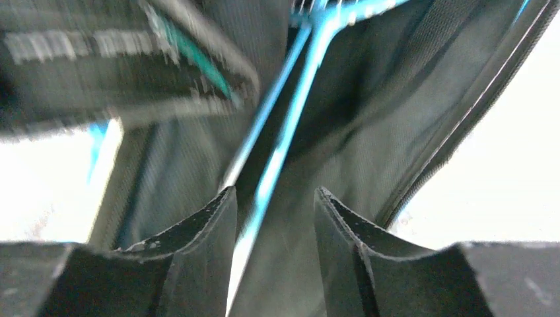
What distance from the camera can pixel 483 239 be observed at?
182 millimetres

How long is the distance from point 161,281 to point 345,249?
0.163 ft

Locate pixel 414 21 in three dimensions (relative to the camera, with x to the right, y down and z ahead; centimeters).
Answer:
(9.2, -9.4, 19.2)

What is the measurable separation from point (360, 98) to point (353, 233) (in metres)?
0.139

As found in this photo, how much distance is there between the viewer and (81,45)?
7.0 cm

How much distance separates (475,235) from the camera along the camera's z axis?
183 millimetres

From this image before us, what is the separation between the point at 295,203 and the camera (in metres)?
0.200

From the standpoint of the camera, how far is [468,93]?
0.192 metres

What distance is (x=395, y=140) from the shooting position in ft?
0.648

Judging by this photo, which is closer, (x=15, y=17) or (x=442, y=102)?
(x=15, y=17)

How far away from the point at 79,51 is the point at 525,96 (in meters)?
0.246

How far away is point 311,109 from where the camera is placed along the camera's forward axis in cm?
20.6

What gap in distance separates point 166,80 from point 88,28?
0.021m

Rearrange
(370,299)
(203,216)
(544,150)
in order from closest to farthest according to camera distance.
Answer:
(370,299) → (203,216) → (544,150)

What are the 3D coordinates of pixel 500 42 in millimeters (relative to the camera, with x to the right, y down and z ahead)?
(149, -78, 189)

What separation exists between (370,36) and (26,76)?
0.190m

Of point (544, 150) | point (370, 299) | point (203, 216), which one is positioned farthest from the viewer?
point (544, 150)

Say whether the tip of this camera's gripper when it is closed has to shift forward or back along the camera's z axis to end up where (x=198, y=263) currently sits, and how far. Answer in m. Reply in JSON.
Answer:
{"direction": "back", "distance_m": 0.074}

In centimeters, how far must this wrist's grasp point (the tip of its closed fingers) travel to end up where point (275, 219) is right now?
5.4

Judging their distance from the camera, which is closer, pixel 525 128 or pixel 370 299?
pixel 370 299

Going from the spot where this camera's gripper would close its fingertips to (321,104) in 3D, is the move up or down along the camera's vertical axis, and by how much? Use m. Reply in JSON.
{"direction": "up", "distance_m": 0.056}

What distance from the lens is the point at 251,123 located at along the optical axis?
7.17 inches

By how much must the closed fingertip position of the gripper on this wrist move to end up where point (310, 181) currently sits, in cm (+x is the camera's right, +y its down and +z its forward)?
(2.4, -0.1, 5.3)

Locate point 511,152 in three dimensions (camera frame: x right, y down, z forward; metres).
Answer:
(0.153, -0.005, 0.186)

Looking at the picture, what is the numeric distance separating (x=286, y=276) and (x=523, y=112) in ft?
0.633

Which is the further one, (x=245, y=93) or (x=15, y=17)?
(x=245, y=93)

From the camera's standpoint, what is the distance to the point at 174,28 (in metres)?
0.076
